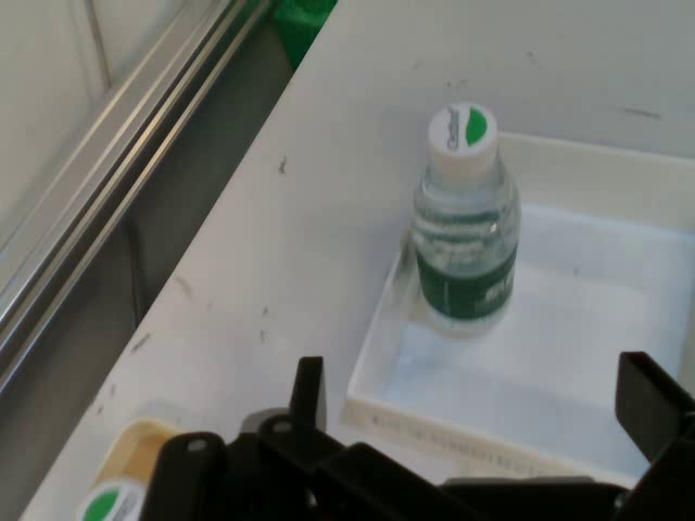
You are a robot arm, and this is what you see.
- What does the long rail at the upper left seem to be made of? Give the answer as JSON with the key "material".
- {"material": "metal"}
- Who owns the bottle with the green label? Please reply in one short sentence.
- The photo doesn't show who owns it, so I can't tell.
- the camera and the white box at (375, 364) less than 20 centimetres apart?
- no
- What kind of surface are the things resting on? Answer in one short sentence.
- They are on a white tabletop with some dark scuff marks.
